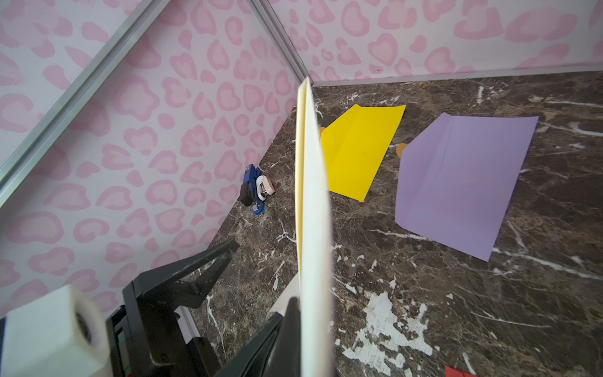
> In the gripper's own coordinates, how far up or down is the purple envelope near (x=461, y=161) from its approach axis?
2.9 centimeters down
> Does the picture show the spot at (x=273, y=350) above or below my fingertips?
below
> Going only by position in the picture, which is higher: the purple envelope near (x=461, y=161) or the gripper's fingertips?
the purple envelope near (x=461, y=161)
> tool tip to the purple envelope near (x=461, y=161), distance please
37.8 centimeters
